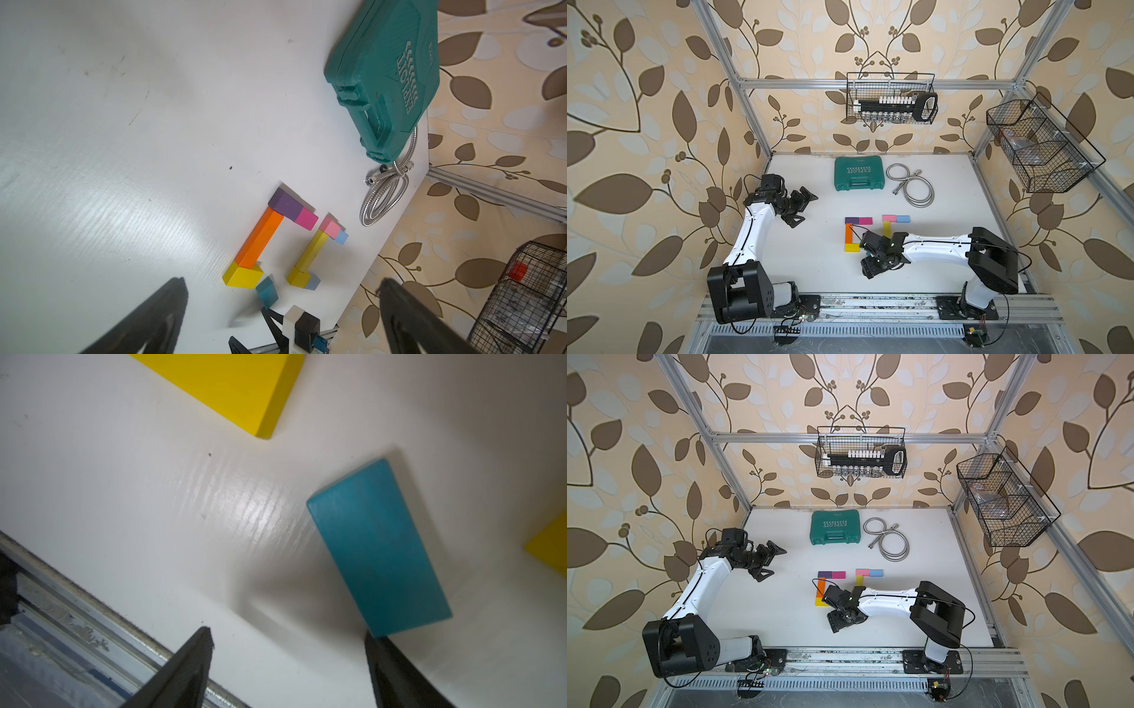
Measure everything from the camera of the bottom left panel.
Query: What's the left-right and up-down distance between where the gripper is pointing and the teal block at pixel column 378, row 549? Roughly is fine.
Result: Right 1 in, then up 2 in.
